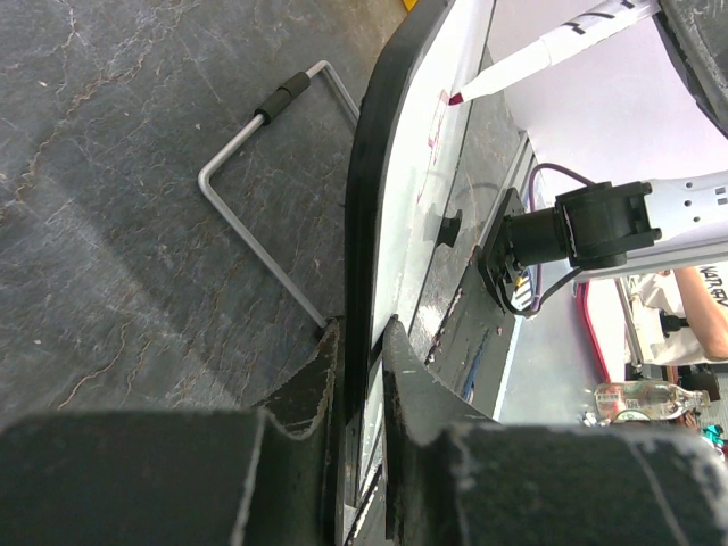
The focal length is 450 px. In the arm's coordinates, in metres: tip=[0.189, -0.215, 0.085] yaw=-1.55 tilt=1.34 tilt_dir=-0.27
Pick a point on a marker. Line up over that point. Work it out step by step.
Marker: at (612, 16)
Going straight down, the gripper lands at: (218, 357)
Gap right in the picture ~ 0.012 m
Gap up in the picture ~ 0.087 m
Picture right, in the arm's axes = (cos(yaw), sin(yaw)) = (cos(-1.55), sin(-1.55)) = (0.021, -1.000)
Picture up, in the arm's axes = (-sin(yaw), cos(yaw)) = (1.000, 0.021)
Move = gap right * picture right + gap up * picture up = 0.012 * (0.021, -1.000) + 0.087 * (1.000, 0.021) = (0.087, -0.010) m
Target = tip + move = (0.189, -0.215) + (0.087, -0.010) = (0.276, -0.225) m
Distance to move = sqrt(0.087**2 + (-0.010)**2) = 0.088 m
Lined up before moving (within 0.02 m)? 0.088 >= 0.02, so no
